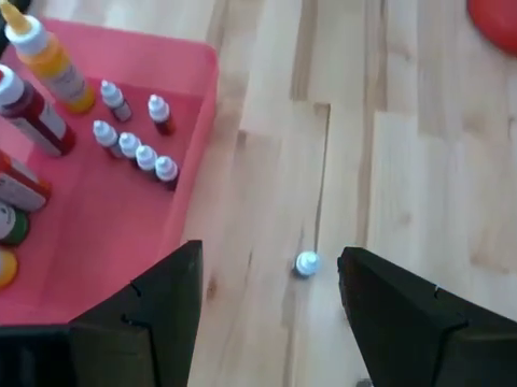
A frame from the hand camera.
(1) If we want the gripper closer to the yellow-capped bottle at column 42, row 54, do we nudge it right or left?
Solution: Left.
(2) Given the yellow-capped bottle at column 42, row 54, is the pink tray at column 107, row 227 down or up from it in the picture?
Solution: Down.
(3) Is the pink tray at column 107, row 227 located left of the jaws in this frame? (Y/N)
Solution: Y.
